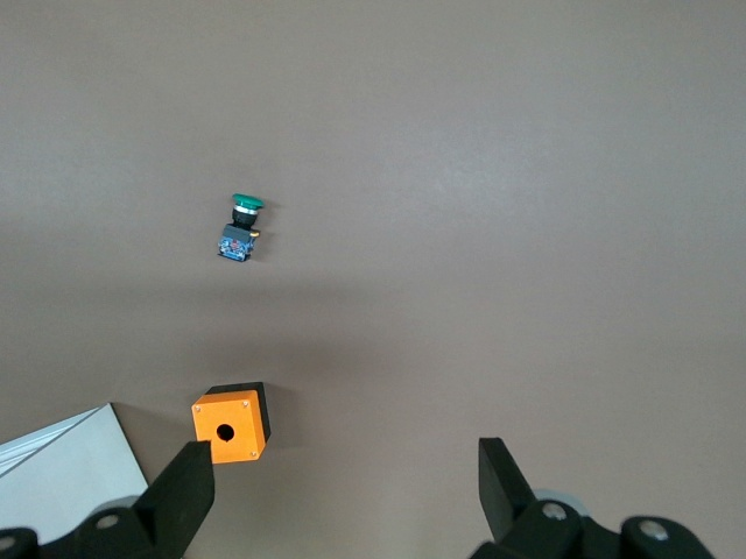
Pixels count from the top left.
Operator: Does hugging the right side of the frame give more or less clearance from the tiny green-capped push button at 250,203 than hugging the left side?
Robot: more
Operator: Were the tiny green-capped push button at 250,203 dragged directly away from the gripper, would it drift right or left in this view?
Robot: left
